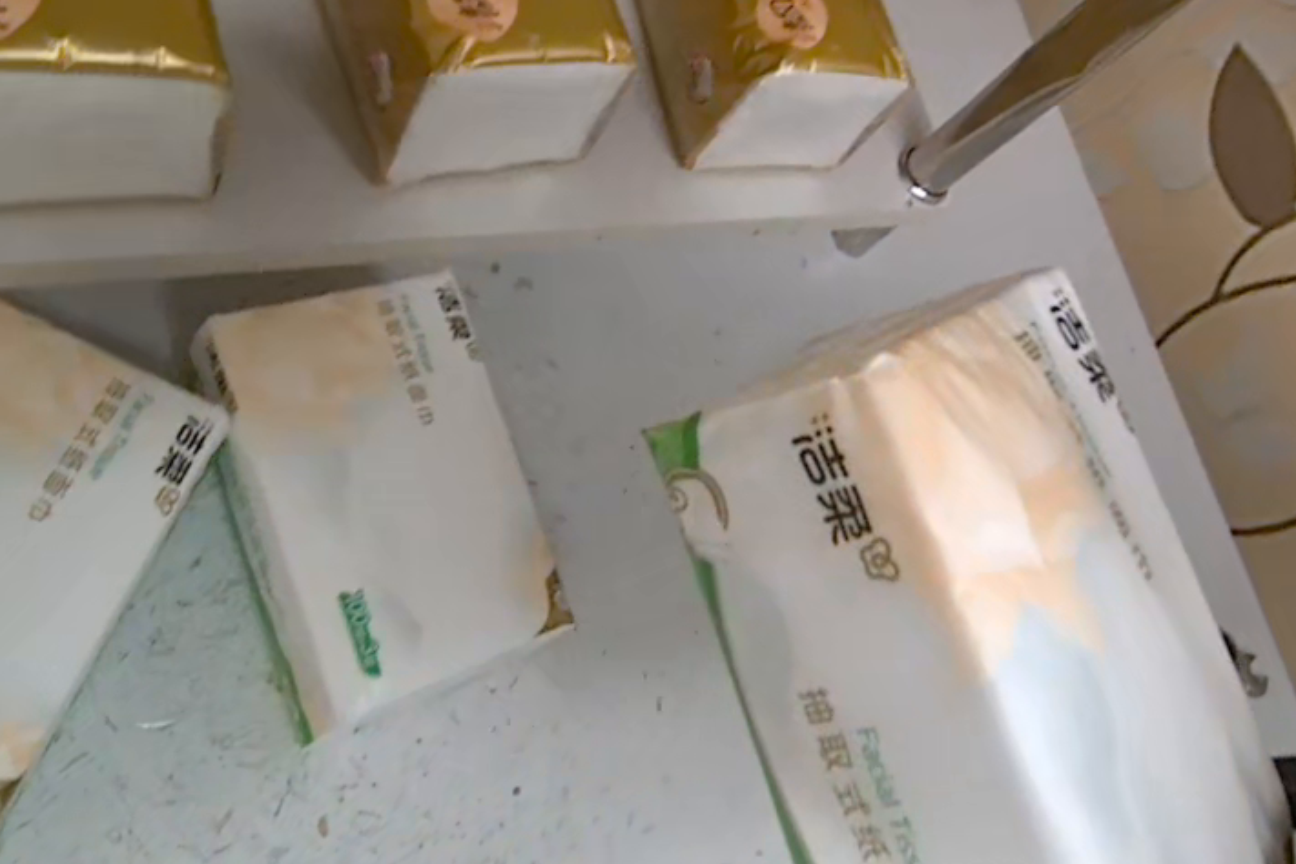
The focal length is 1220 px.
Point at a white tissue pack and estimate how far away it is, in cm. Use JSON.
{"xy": [970, 640], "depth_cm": 18.7}
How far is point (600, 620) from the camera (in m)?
0.492
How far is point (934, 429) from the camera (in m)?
0.193
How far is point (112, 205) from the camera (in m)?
0.387
